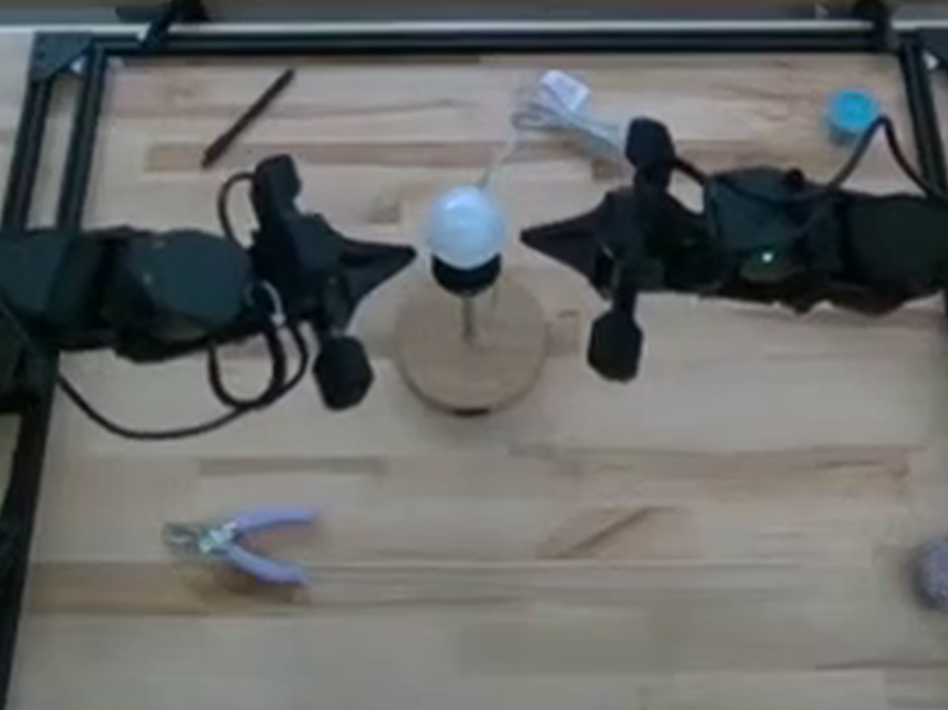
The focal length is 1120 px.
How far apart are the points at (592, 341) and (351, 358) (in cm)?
16.7
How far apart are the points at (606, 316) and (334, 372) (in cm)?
19.2
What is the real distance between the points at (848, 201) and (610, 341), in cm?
19.1
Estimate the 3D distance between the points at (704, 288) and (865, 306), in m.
0.107
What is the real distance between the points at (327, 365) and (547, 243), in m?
0.186
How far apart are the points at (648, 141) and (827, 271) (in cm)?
16.1
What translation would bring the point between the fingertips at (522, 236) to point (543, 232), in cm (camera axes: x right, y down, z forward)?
1.5, -0.3, -1.4
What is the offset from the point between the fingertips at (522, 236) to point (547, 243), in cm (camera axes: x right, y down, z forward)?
1.8, 0.5, -1.8
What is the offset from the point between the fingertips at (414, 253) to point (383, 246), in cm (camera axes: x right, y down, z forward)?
-2.3, -0.6, -1.6
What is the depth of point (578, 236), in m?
0.833
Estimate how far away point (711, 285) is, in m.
0.777
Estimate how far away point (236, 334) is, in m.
0.771
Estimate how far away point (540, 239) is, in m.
0.834
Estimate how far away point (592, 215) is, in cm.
81.6
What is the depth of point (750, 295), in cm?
77.2
